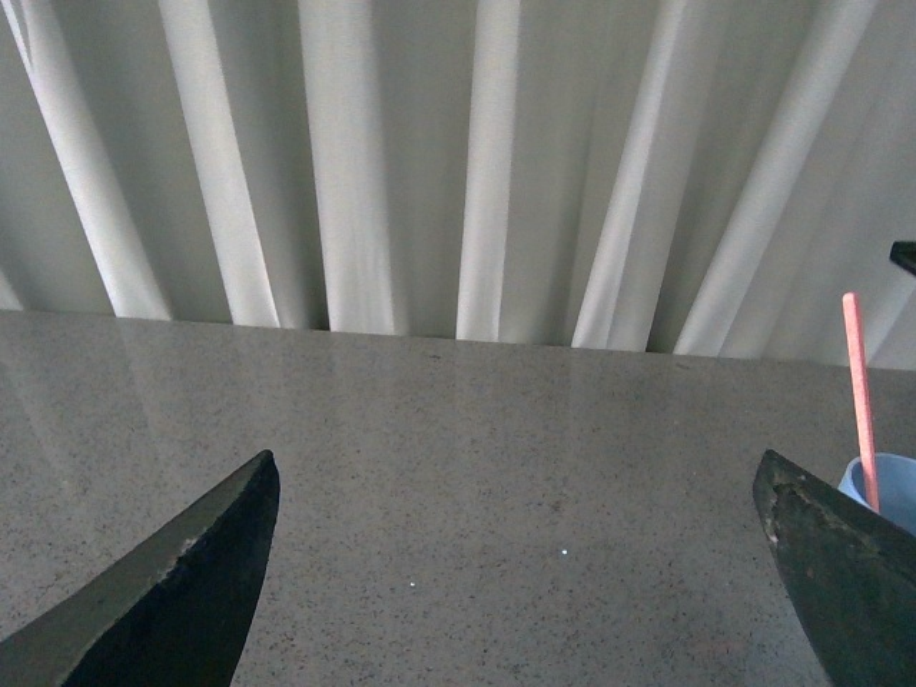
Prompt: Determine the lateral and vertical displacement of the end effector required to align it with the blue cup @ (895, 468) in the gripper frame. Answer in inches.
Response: To center the blue cup @ (895, 468) on the tool axis, the gripper moves 11.0 in to the right and 7.2 in down.

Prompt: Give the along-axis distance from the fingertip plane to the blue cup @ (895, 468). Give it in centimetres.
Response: Counting only the direction the gripper points, the blue cup @ (895, 468) is ahead of the jaw tips by 20.4 cm.

